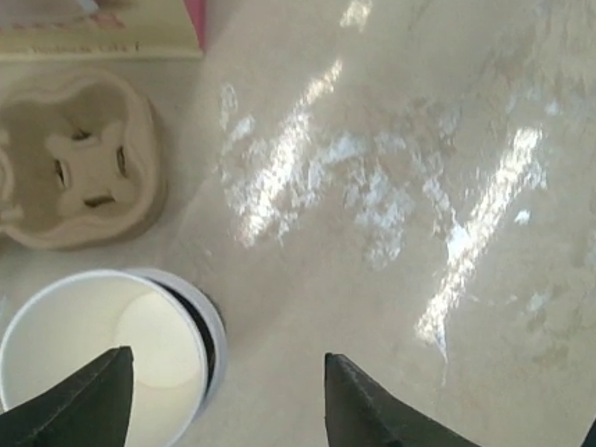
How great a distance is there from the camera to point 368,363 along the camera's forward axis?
380 millimetres

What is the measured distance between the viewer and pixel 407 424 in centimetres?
9.1

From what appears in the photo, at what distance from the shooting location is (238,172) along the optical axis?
15.28 inches

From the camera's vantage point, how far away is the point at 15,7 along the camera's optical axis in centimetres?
30.3

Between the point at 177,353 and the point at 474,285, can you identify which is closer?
the point at 177,353

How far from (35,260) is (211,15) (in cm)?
21.8

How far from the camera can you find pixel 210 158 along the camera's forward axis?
389 millimetres

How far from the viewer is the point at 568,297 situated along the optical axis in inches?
15.13

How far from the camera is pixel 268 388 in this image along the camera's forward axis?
14.89 inches

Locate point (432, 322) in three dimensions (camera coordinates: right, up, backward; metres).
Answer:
(0.094, -0.070, -0.382)

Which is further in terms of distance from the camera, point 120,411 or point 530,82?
point 530,82

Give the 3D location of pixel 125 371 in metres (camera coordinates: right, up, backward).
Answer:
(-0.043, -0.037, -0.131)

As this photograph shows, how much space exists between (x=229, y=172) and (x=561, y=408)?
28.5 centimetres

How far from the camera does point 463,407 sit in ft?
1.24

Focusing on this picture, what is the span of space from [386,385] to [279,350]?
79 millimetres

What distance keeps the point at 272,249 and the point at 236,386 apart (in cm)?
10.2

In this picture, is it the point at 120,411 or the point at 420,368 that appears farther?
the point at 420,368

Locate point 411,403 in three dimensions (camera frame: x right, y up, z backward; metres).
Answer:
(0.080, -0.127, -0.378)

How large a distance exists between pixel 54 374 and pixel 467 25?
0.35m

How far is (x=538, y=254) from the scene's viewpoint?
386 millimetres

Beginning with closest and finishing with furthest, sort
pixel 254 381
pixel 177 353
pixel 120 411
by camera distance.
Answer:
pixel 120 411 → pixel 177 353 → pixel 254 381

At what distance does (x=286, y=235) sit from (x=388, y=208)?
0.07m

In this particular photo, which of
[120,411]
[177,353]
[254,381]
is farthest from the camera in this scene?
[254,381]
